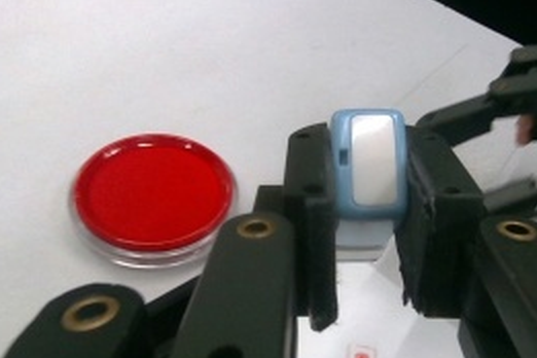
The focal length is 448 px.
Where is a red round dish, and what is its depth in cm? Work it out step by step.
Position in the image: (153, 194)
Edges: (73, 193), (233, 193)
Span in the image = 233 - 73 = 160 px
Physical span ~ 7.4 cm
Depth = focal length * physical span / span in the image = 448 * 7.4 / 160 = 20.7 cm
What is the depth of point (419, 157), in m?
0.098
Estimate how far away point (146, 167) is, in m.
0.231
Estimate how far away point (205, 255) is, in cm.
22.0
